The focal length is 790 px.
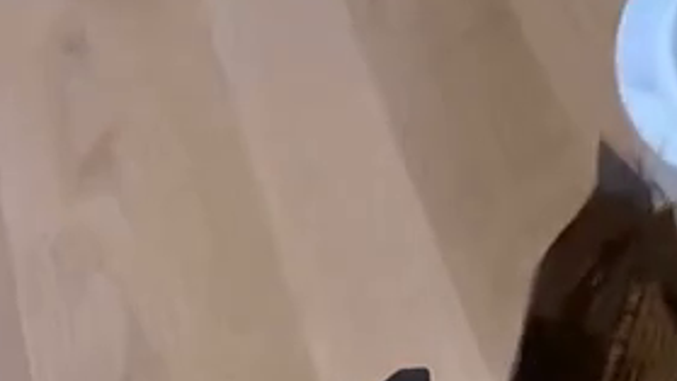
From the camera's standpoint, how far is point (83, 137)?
295 millimetres

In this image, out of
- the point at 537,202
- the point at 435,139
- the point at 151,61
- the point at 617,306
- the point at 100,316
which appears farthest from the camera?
the point at 151,61

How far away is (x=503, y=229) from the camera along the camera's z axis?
21.4cm

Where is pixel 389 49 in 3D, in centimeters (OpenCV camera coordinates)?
(1.7, -4.3, 25.1)

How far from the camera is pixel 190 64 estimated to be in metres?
0.285

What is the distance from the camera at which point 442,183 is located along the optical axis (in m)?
0.227

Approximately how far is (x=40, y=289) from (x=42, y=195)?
0.034 meters

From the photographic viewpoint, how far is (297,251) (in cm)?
24.1

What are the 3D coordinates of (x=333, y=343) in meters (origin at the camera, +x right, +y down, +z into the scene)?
(-0.001, 0.044, 0.225)

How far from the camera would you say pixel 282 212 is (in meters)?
0.248

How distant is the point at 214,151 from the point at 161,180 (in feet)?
0.069

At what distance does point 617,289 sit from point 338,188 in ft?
0.508

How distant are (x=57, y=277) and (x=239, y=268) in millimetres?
69

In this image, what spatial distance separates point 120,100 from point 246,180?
2.50 inches

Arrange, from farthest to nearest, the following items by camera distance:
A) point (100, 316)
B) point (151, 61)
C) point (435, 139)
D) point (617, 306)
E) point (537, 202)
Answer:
point (151, 61), point (100, 316), point (435, 139), point (537, 202), point (617, 306)

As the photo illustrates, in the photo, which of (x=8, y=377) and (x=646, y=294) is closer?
(x=646, y=294)

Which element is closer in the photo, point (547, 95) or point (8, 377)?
point (547, 95)

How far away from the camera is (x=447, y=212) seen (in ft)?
0.733

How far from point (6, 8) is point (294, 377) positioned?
0.197m

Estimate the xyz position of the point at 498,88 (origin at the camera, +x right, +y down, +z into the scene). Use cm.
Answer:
(4.7, -3.0, 23.0)

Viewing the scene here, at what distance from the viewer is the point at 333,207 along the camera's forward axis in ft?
0.790

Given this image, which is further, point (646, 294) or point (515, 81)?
point (515, 81)

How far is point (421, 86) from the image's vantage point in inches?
9.52
